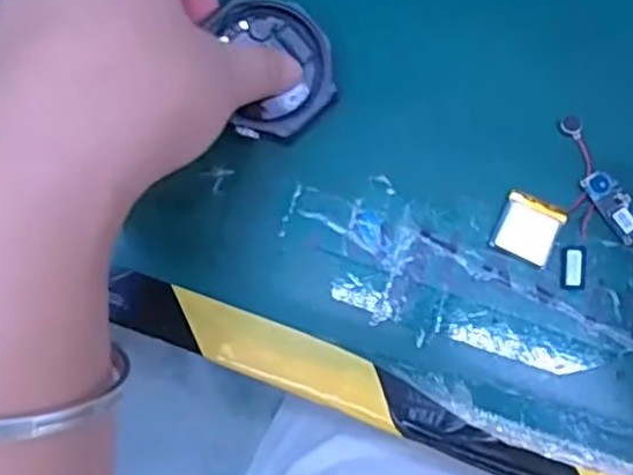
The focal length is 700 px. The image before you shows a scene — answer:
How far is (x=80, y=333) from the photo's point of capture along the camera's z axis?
17.0 centimetres

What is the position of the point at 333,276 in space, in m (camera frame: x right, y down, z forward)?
(0.006, 0.014, 0.257)

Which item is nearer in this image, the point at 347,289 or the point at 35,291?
the point at 35,291

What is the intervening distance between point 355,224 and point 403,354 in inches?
1.95

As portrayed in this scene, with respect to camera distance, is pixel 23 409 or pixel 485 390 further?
pixel 485 390

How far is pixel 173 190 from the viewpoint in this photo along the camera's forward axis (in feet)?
0.86

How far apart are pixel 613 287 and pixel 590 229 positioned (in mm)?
22

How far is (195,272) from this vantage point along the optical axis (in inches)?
10.20

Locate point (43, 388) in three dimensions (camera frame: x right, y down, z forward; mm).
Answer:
(-61, 34, 161)

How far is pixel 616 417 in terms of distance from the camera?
0.24 meters

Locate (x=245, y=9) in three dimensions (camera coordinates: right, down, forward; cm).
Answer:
(-2.6, -8.3, 25.1)

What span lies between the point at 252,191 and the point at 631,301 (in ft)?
0.47

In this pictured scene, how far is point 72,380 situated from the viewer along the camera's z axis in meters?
0.17

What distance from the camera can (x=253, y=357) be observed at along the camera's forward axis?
25.3cm

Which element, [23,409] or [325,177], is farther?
[325,177]

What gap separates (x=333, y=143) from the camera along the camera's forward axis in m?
0.27

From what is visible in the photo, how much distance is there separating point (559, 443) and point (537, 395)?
17 mm

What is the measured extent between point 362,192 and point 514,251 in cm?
5.9

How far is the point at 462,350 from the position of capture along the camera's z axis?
25.0cm

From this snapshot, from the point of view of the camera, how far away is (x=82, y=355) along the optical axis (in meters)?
0.17

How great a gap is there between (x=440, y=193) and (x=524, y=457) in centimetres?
9.5
